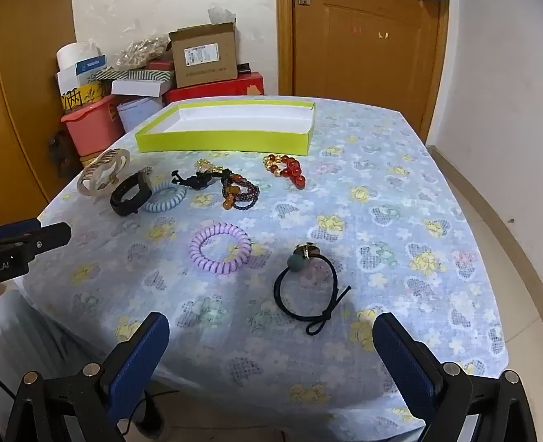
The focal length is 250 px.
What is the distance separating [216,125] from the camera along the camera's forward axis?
1.388 ft

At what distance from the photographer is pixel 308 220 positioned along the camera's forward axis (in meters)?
0.235

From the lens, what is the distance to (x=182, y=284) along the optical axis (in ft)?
0.602

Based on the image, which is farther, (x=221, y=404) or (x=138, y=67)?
(x=138, y=67)

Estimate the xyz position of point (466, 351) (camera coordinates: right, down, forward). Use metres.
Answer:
(0.150, 0.094, 0.128)

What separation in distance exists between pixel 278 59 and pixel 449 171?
1123 mm

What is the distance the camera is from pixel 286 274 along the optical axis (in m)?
0.190

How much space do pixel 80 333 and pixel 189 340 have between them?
0.339ft

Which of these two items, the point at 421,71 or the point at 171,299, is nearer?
the point at 171,299

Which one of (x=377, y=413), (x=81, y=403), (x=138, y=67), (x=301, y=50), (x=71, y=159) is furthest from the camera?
(x=301, y=50)

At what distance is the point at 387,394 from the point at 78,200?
1.367 feet

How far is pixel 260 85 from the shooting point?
0.917m

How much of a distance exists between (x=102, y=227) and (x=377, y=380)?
0.980 ft

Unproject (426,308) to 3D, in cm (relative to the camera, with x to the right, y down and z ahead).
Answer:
(12.1, 6.5, 15.9)

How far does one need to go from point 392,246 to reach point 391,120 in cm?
37.5

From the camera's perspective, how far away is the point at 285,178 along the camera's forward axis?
0.946ft

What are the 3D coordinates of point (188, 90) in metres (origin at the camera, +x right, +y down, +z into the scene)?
(-0.323, -0.521, 0.863)

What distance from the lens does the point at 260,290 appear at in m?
0.180

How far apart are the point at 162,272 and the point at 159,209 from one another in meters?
0.083

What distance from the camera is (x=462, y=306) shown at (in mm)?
156

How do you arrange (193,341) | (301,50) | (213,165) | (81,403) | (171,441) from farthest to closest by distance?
1. (301,50)
2. (171,441)
3. (213,165)
4. (193,341)
5. (81,403)

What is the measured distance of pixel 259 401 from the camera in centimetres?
12.2

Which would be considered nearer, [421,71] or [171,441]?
[171,441]
